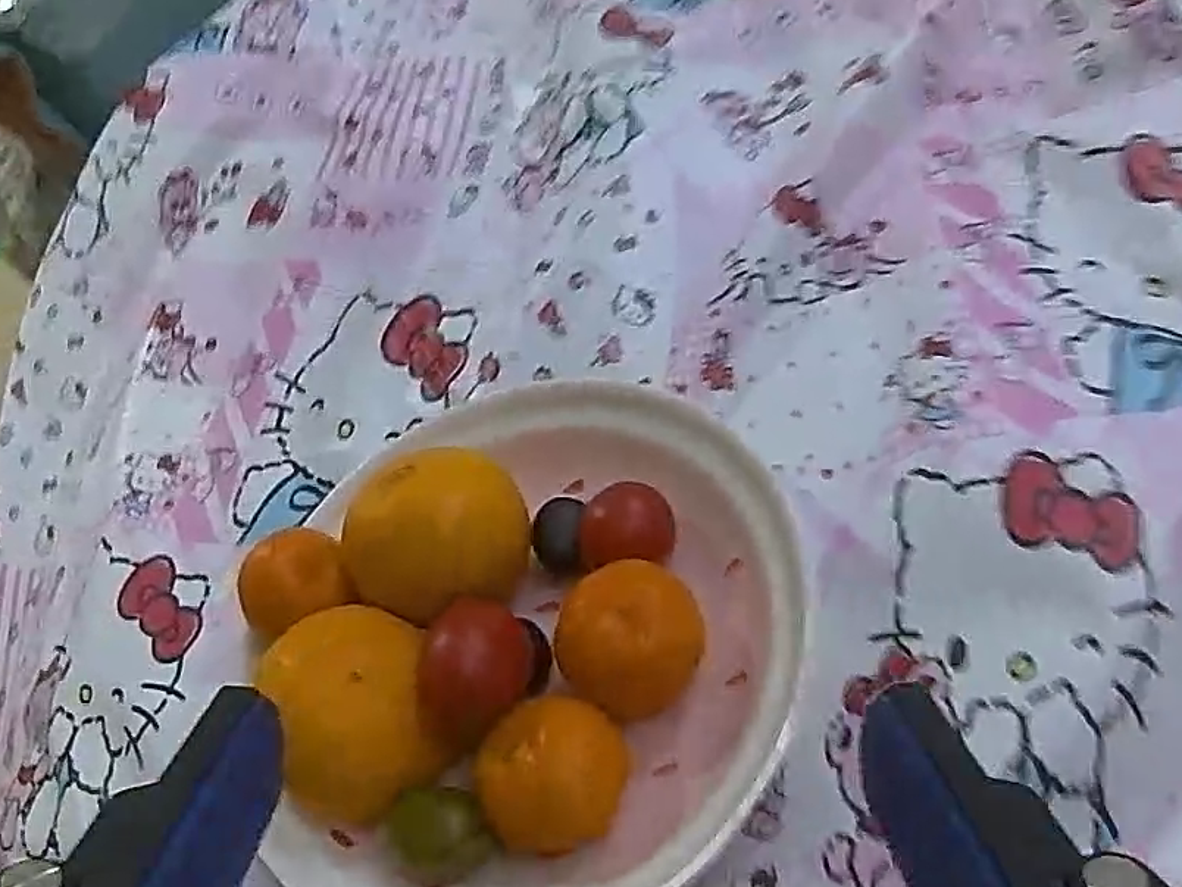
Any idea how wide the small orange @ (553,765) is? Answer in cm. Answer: roughly 4.3 cm
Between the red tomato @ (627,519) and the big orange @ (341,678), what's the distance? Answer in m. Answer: roughly 0.098 m
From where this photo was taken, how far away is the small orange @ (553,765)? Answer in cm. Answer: roughly 23.0 cm
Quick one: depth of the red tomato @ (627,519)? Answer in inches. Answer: roughly 10.9 in
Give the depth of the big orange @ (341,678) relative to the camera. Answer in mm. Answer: roughly 247 mm
